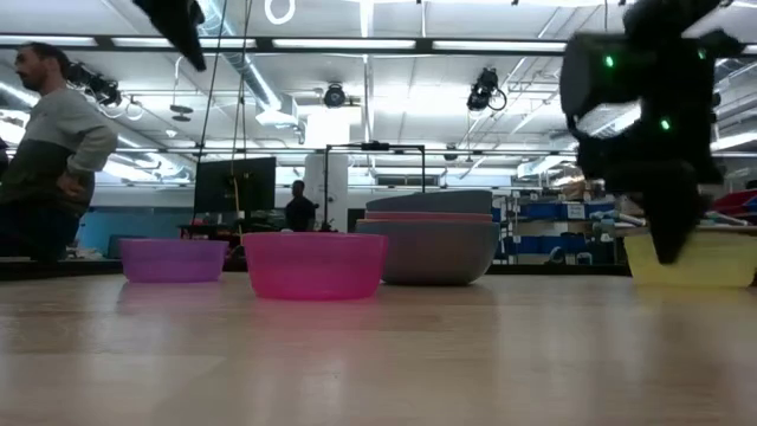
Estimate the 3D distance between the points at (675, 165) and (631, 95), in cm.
8.7
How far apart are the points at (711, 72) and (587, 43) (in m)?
0.112
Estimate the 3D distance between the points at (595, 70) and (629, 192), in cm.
11.1
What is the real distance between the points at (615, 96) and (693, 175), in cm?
9.8
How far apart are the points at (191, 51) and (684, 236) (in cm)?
53.7
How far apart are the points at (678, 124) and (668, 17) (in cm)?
9.4
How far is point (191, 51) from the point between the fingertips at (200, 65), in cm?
2.3
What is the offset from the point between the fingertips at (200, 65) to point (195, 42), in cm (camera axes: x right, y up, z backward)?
0.6, 1.7, 2.4
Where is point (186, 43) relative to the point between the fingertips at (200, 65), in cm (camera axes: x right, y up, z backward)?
-0.3, 1.4, 2.7
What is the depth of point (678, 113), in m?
0.350
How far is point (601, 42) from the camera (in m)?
0.362
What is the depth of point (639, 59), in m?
0.340
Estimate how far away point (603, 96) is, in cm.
35.4
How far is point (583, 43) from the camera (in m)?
0.351
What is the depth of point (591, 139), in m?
0.392
